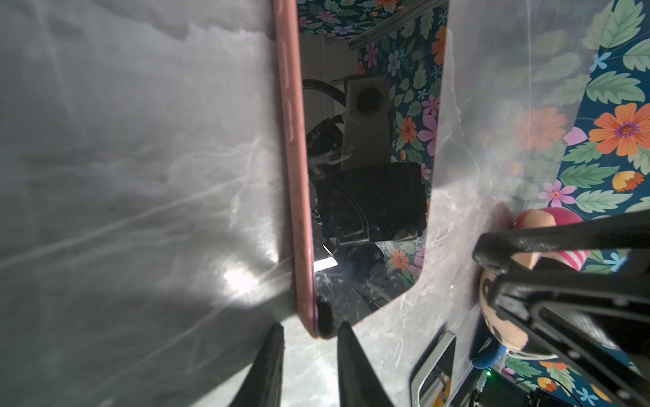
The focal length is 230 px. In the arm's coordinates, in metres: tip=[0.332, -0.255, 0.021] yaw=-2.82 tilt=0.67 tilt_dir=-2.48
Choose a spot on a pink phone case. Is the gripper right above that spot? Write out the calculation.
Pink phone case: at (294, 99)
Where the gripper would land: (309, 336)
Gap right in the picture ≈ -0.005 m
Gap up in the picture ≈ 0.085 m
Picture right, in the arm's axes = (cos(yaw), sin(yaw)) = (cos(-2.82), sin(-2.82)) = (-0.949, -0.316)
Picture up, in the arm's axes = (-sin(yaw), cos(yaw)) = (0.316, -0.949)
Move = gap right × picture right + gap up × picture up = -0.005 × (-0.949, -0.316) + 0.085 × (0.316, -0.949) = (0.032, -0.079) m
Goal = tip + move = (0.332, -0.255) + (0.032, -0.079) = (0.364, -0.334) m
Length of the move = √(0.032² + (-0.079)²) = 0.085 m
Lined up (within 0.02 m)? 0.085 ≥ 0.02, so no
